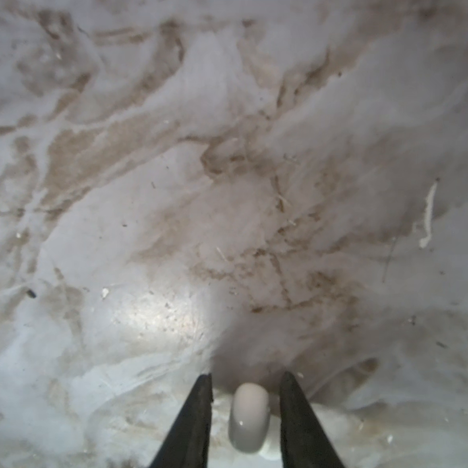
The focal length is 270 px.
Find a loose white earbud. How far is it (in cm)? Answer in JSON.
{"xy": [248, 416], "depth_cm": 8.9}
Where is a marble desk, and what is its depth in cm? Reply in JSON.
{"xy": [159, 207], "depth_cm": 8.9}
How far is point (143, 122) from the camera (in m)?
0.084
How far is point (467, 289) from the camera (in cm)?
8.4
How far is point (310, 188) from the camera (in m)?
0.083
